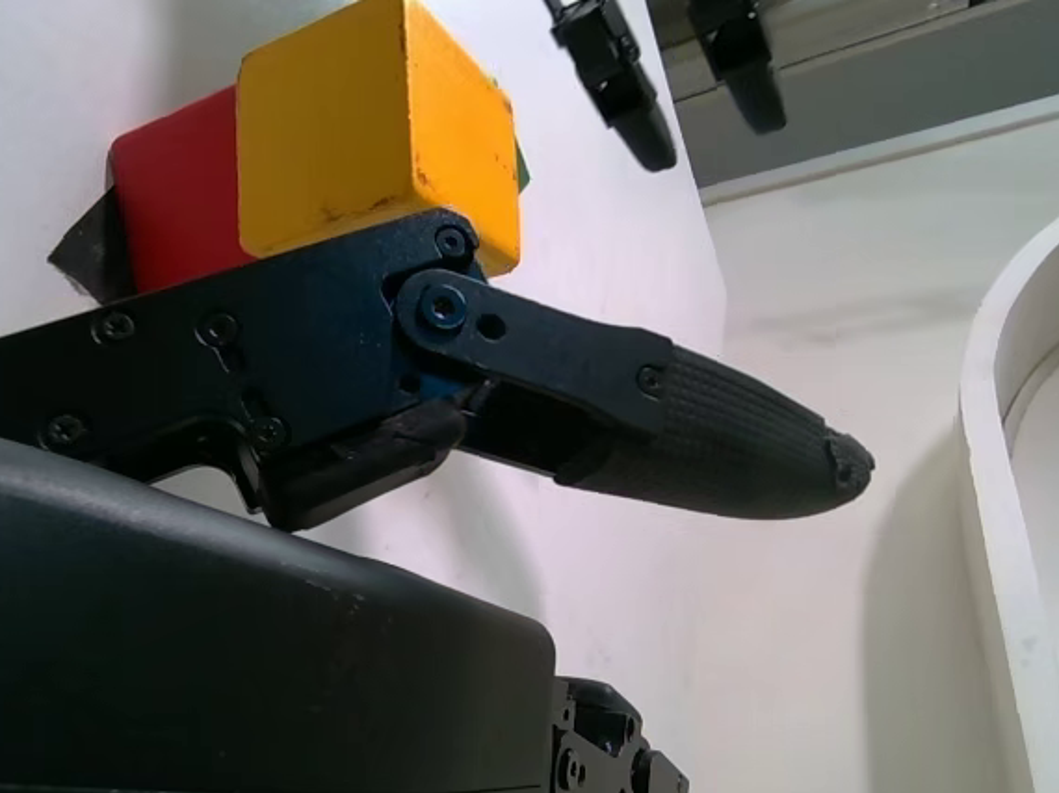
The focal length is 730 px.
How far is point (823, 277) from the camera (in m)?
0.879
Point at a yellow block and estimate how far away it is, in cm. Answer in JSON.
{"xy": [370, 121], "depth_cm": 14.7}
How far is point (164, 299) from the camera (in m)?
0.078
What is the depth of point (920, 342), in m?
0.793
